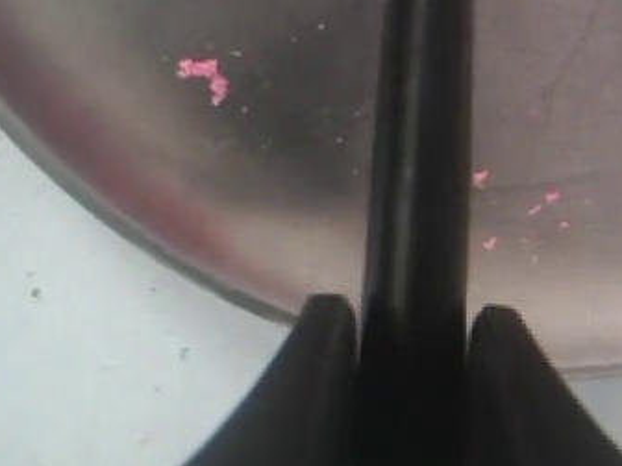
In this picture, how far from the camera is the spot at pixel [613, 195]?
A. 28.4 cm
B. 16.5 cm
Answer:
B
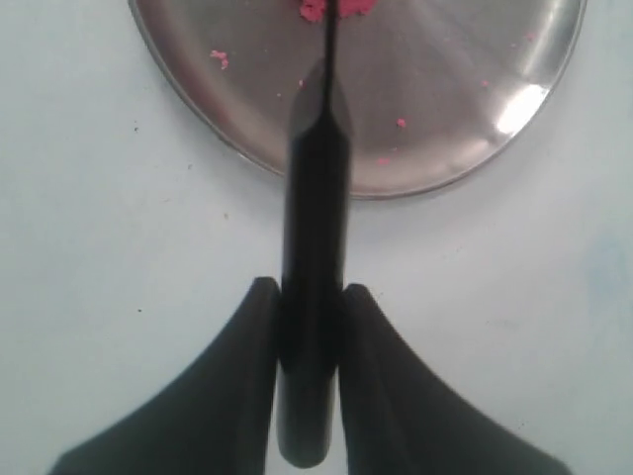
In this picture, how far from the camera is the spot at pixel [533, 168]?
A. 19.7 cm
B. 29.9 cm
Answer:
B
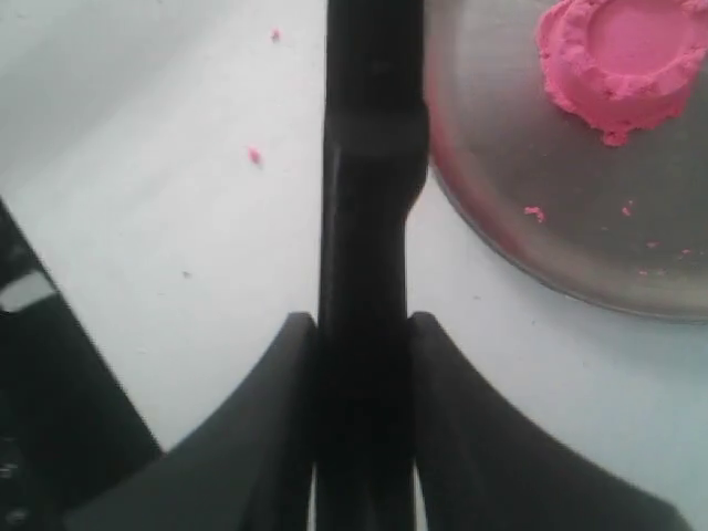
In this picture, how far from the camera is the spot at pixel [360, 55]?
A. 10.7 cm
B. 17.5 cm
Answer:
A
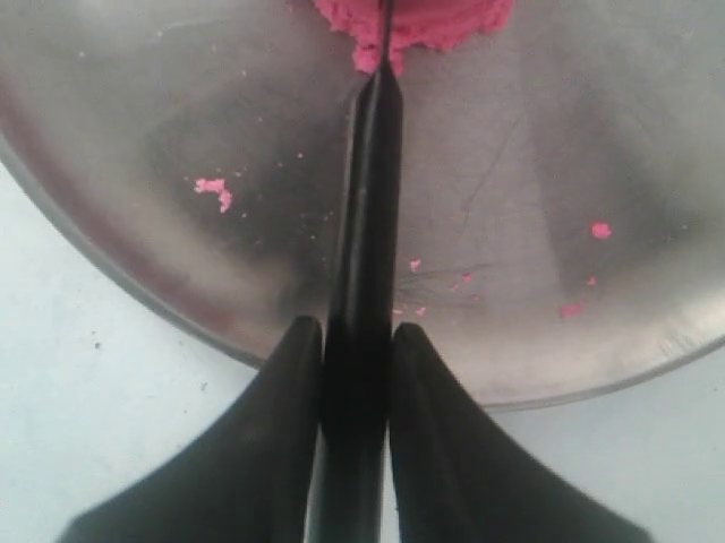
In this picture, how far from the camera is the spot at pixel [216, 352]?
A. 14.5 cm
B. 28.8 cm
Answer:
A
